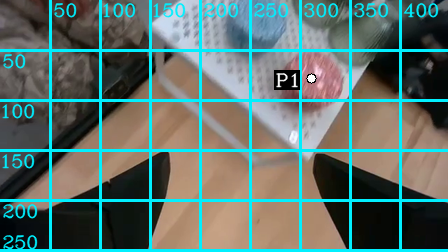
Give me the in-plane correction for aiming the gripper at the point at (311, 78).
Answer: 78 mm right / 20 mm up
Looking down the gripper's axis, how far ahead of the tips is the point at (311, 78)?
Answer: 134 mm
